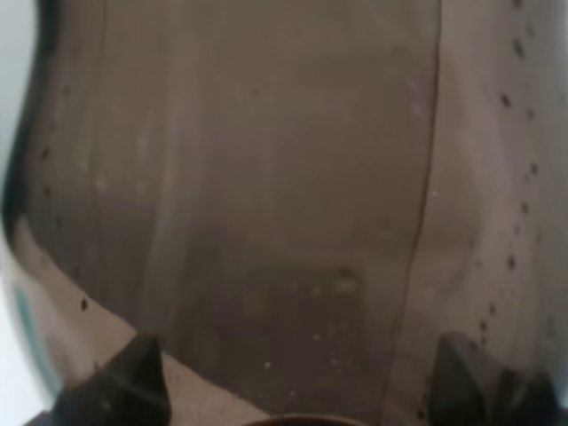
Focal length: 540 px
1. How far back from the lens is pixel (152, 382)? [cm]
10.6 cm.
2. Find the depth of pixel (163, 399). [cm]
12.3 cm.
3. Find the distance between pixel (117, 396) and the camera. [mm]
95 mm.
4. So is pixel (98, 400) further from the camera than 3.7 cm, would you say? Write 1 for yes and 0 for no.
1
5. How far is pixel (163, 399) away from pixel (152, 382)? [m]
0.019 m.
